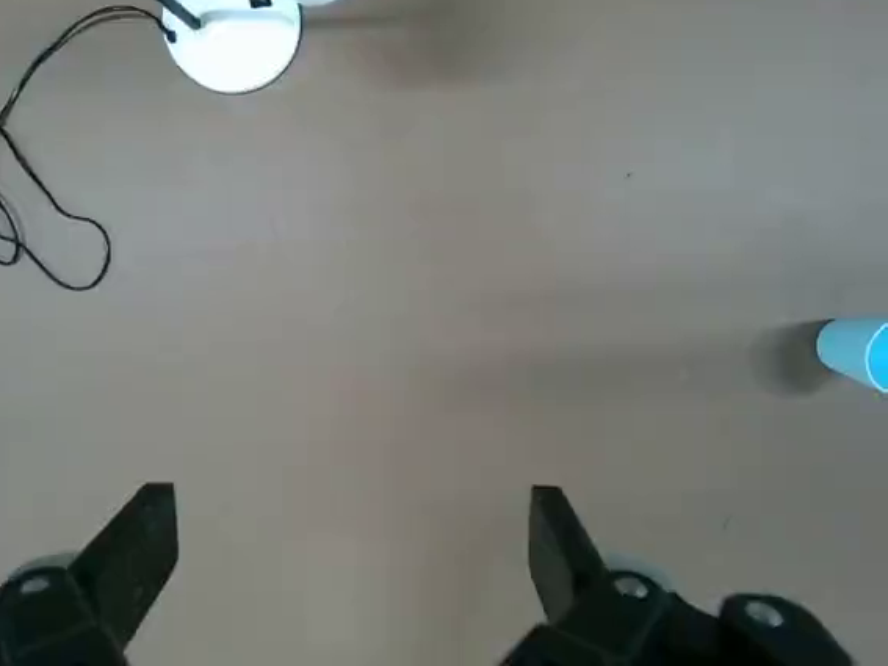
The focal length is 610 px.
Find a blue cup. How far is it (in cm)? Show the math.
Pixel: (859, 353)
Endpoints: (851, 318), (851, 378)
Size in the image = 378 - 318 = 60 px
Real size ≈ 6.2 cm
Depth = focal length * real size / size in the image = 610 * 6.2 / 60 = 63.0 cm
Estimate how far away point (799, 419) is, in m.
0.657
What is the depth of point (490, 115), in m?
0.627
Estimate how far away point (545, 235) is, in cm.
63.8
